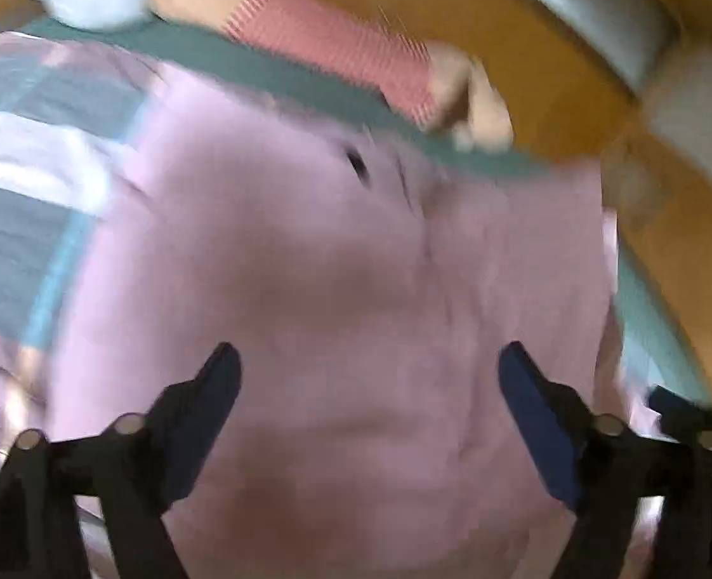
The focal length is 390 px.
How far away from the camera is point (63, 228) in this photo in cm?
28.0

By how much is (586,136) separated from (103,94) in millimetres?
1701

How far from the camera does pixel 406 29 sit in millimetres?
1011

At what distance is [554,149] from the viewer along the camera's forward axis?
55.47 inches

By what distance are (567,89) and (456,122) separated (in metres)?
0.713

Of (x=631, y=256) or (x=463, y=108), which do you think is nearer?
(x=463, y=108)

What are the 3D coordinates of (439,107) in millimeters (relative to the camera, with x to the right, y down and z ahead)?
(214, -461, 903)

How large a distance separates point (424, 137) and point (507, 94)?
62.2 centimetres

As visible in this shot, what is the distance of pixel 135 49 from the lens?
1.704ft

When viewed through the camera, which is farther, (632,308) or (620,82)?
(620,82)

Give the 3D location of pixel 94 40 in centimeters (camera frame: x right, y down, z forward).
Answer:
(-47.6, -42.0, 47.0)

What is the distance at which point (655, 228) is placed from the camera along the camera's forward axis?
3.685 feet

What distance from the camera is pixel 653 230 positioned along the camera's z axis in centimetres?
113.3

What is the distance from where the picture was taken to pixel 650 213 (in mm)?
1151

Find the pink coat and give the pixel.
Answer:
[341, 294]

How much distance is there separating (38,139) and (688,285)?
5.365 ft

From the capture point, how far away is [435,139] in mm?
903
